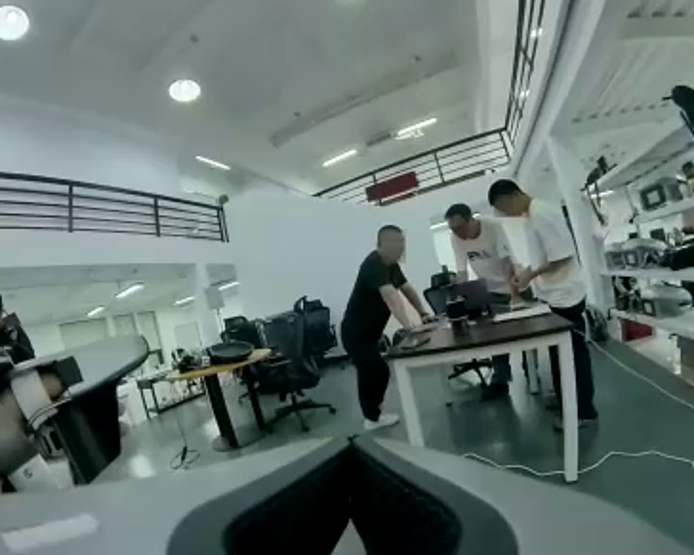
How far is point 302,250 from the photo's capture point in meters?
4.85

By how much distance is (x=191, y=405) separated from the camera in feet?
12.96

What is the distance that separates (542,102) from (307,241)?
379.2 centimetres

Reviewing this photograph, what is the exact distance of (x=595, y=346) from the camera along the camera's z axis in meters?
2.31

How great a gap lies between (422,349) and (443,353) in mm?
90

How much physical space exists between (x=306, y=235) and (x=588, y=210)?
3.98 meters

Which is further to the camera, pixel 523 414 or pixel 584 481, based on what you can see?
pixel 523 414

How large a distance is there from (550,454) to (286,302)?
4315 millimetres

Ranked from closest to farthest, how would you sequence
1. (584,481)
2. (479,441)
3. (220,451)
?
(584,481)
(479,441)
(220,451)

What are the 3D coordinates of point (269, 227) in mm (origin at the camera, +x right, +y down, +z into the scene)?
(-1381, -897, 5101)

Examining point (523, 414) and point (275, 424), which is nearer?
point (523, 414)

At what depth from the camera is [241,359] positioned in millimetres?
2173

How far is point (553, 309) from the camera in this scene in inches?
55.01

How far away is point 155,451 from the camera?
2375mm

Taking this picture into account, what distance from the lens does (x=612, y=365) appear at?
182.0 cm

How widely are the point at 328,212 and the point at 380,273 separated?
3.18 meters

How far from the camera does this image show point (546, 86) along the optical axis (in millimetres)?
2192

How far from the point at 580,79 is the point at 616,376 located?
2.37 metres

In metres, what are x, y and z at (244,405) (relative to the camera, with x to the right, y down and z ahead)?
(-1.303, 1.601, 3.352)

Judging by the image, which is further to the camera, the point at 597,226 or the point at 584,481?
the point at 597,226

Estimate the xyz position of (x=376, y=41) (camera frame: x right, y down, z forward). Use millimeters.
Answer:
(509, -4345, 4533)

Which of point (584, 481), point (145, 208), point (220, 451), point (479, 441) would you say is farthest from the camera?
point (145, 208)

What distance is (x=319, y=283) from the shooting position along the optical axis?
15.496ft
